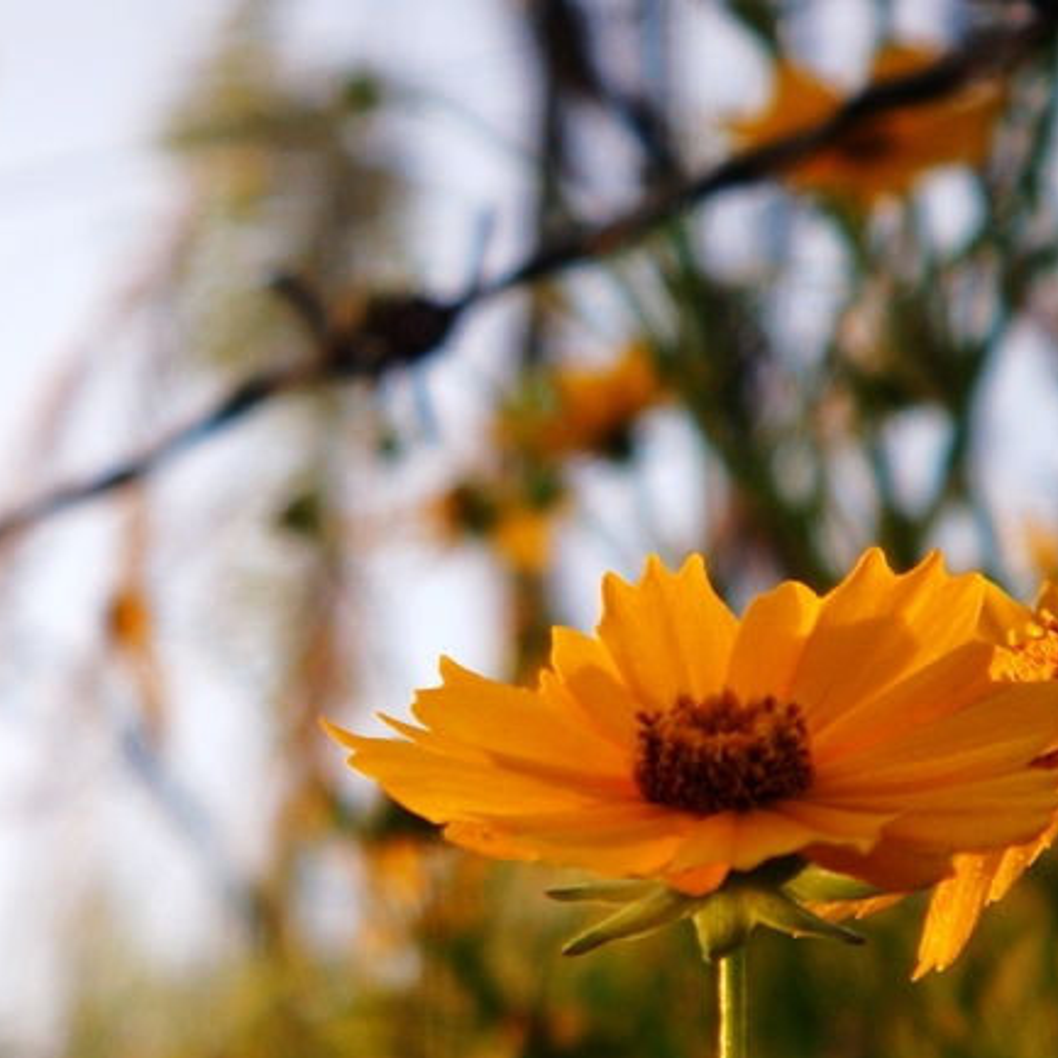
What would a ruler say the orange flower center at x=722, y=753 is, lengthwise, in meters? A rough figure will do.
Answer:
0.01 m
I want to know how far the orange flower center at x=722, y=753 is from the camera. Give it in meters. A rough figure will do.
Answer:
0.18 m
